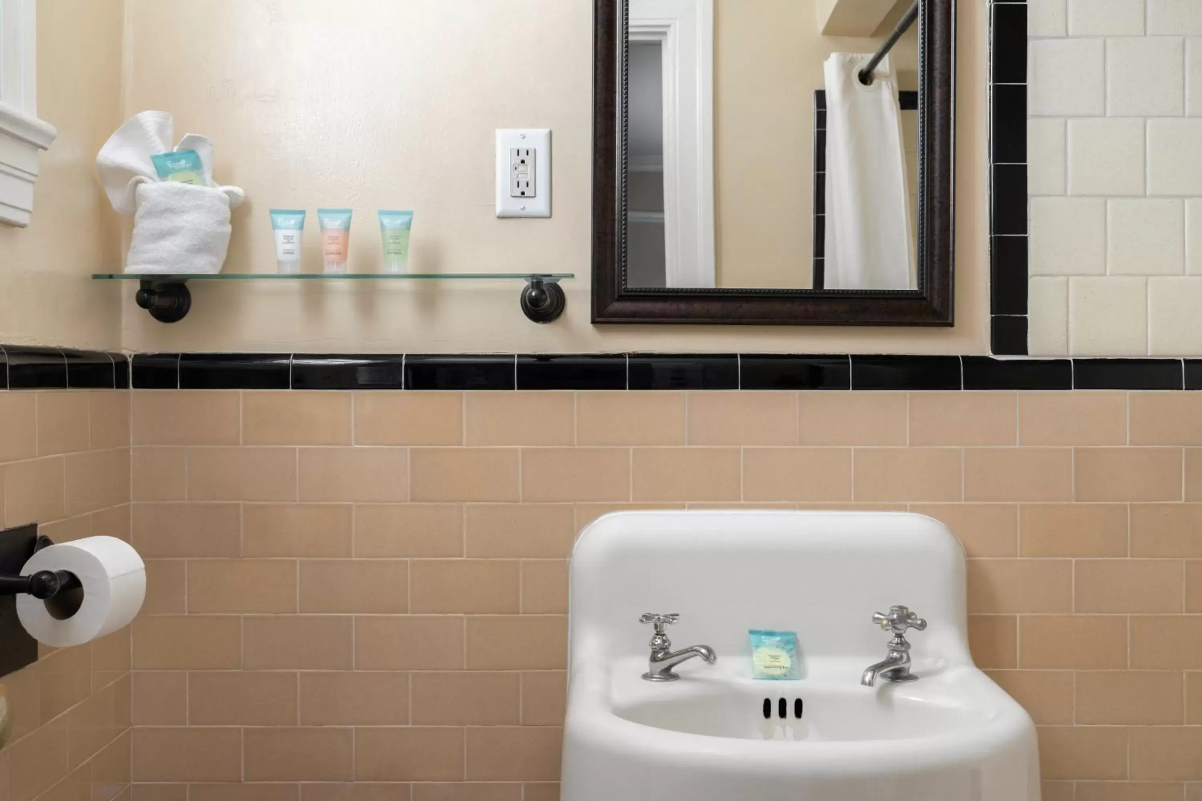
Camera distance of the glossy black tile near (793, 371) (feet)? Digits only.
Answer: 5.6
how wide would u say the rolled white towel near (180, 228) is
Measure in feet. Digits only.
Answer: 0.5
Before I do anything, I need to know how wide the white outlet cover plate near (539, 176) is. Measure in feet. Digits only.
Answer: 0.2
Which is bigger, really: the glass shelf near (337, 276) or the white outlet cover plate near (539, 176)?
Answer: glass shelf
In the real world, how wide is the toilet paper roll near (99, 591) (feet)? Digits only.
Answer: 0.4
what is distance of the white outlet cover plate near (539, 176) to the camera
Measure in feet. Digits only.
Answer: 5.5
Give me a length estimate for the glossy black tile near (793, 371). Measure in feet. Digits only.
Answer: 0.5
